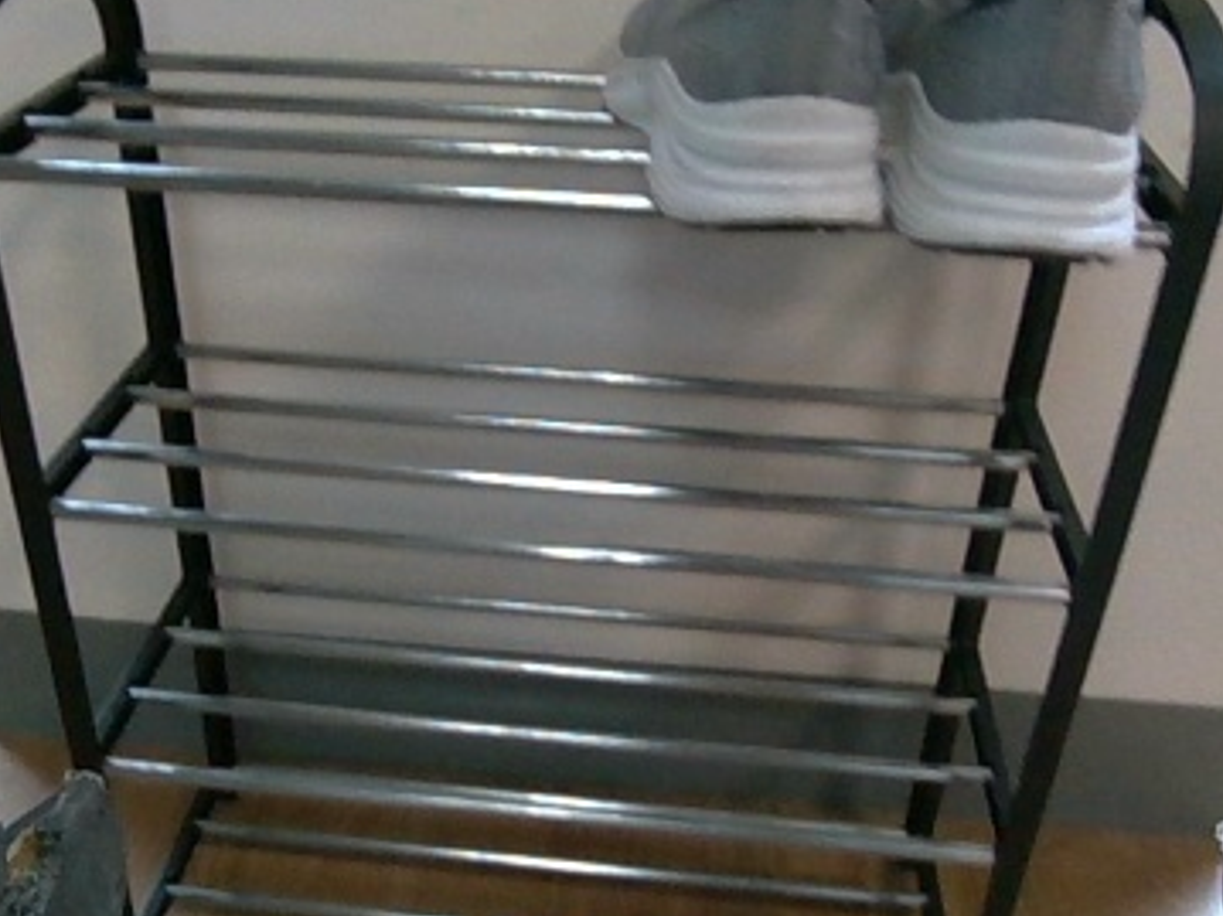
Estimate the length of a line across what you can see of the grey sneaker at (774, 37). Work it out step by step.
True size ≈ 9.1 cm
Endpoints: (621, 37), (877, 37)
Size in the image = 877 - 621 = 256 px
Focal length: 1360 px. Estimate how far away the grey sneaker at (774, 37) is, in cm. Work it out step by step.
Depth = focal length × true size / size in the image = 1360 × 9.1 / 256 = 48.3 cm
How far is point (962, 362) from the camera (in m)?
0.731
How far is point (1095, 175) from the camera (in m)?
0.450
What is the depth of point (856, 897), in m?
0.825
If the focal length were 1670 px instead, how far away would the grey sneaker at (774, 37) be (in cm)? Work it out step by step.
Depth = focal length × true size / size in the image = 1670 × 9.1 / 256 = 59.4 cm
